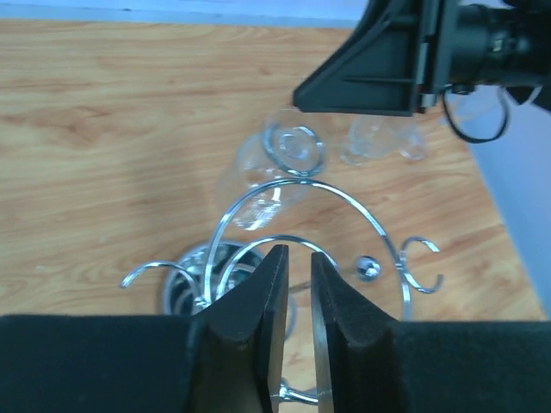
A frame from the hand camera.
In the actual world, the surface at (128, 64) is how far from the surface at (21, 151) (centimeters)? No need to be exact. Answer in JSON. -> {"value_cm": 17}
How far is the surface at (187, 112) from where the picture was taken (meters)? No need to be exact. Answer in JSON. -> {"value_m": 0.52}
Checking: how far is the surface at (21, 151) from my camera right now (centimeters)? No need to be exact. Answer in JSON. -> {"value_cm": 43}
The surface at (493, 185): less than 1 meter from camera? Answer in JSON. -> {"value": true}
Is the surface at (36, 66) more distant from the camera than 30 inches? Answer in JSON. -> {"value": false}
